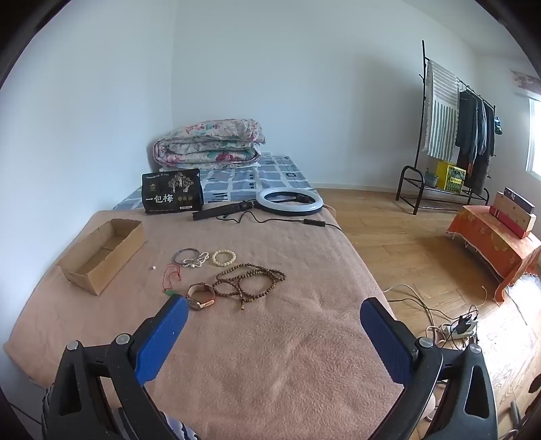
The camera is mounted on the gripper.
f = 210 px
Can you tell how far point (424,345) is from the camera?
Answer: Approximately 6.0 cm
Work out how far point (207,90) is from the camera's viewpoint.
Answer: Approximately 137.3 cm
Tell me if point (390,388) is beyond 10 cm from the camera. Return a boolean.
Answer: True
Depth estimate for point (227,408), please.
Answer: Approximately 20.9 cm
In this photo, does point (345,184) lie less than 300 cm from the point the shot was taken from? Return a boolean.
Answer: True
